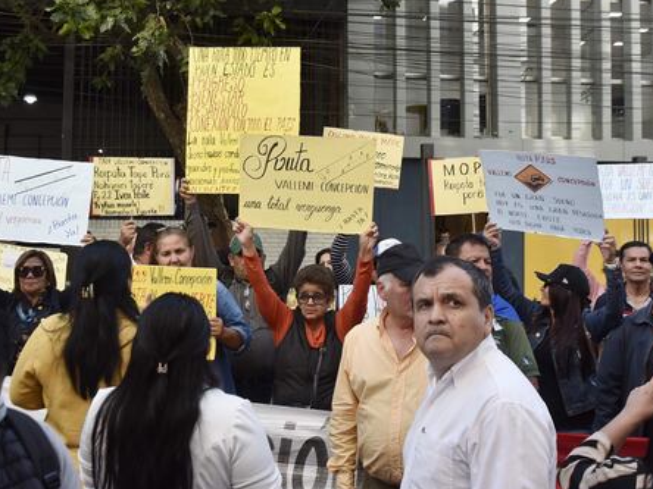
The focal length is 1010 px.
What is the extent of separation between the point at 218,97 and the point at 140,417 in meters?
3.93

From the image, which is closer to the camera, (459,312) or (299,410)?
(459,312)

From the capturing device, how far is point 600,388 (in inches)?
237

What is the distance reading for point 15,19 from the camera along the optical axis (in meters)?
17.9

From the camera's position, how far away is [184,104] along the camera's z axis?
15571 mm

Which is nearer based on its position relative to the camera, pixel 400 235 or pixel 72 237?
pixel 72 237

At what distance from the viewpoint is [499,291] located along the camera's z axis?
6.83 metres

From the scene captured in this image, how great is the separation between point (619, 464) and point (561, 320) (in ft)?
13.6

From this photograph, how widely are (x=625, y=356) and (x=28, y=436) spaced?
171 inches

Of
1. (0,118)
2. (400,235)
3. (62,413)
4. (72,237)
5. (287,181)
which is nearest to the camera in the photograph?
(62,413)

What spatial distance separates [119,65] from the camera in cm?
1753

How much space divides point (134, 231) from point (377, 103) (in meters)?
12.4

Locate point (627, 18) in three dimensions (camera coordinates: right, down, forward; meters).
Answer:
(5.97, -4.52, 20.43)

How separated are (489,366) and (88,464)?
141 cm

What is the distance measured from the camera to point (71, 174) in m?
7.73

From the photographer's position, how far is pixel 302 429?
5.27 metres

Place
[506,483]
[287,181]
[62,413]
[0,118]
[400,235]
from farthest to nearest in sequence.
[0,118], [400,235], [287,181], [62,413], [506,483]

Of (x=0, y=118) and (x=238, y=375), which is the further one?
(x=0, y=118)

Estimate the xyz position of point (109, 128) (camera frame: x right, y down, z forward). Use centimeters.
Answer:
(-403, -215, 1846)

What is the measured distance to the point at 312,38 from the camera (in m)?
19.1

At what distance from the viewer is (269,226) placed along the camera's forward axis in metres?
6.42

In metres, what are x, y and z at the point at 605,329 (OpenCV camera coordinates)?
(1.85, 0.56, 6.91)

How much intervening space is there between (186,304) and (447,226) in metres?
16.4
